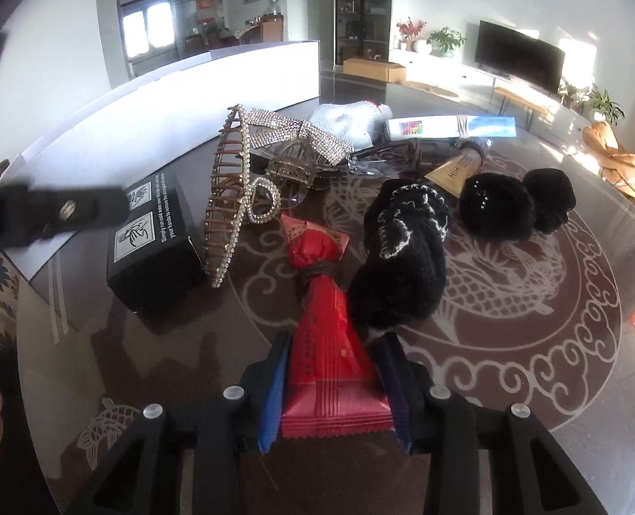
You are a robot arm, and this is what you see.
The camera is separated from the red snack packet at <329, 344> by 0.102m.
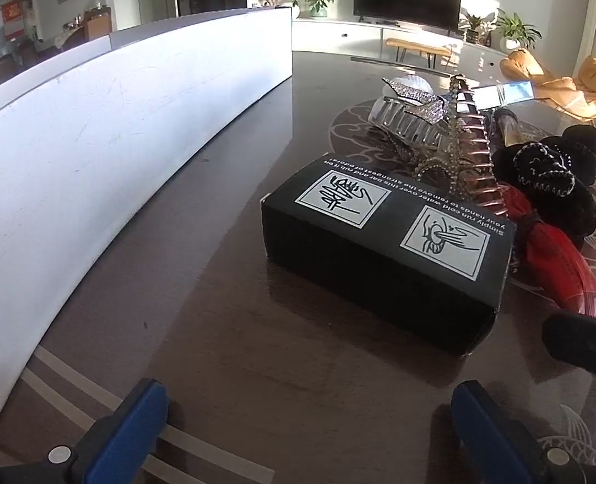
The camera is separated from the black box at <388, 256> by 0.114m.
